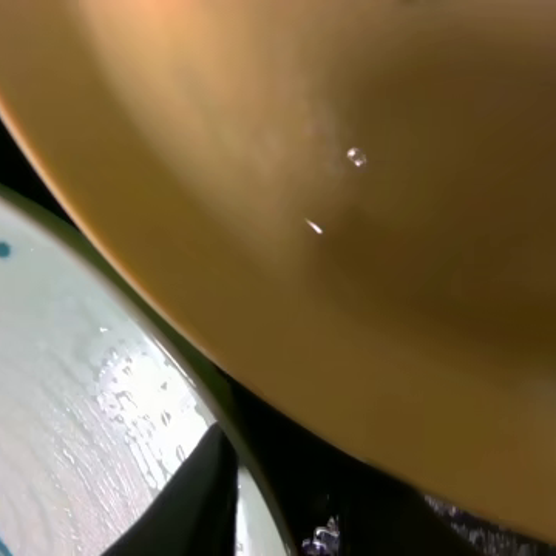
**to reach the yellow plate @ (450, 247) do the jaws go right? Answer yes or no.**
Yes.

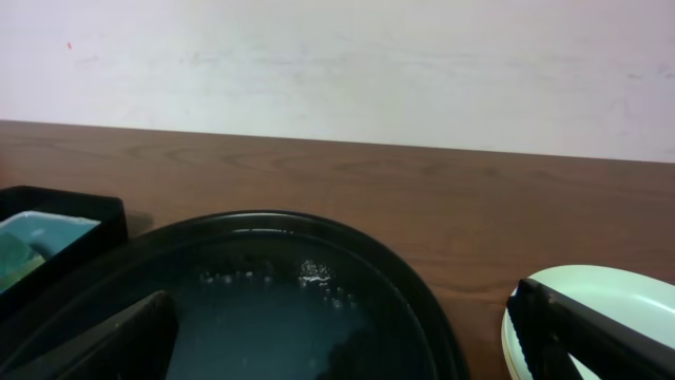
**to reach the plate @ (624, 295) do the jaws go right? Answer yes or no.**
Yes.

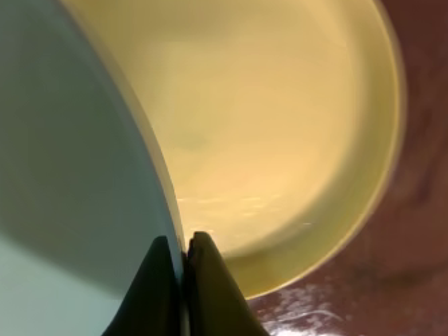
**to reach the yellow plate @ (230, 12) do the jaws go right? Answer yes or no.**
Yes.

